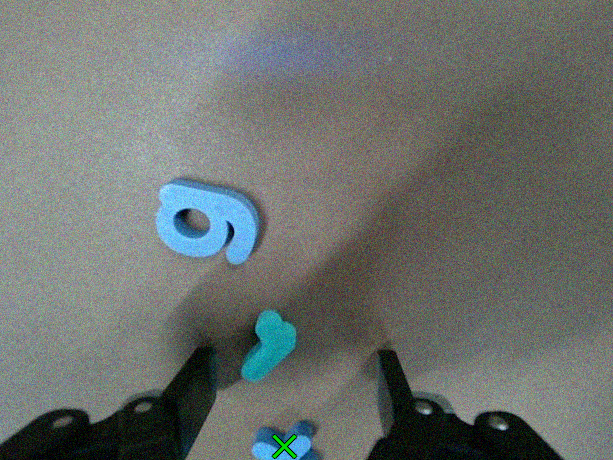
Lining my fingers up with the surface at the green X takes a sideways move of 0.2 in to the left.
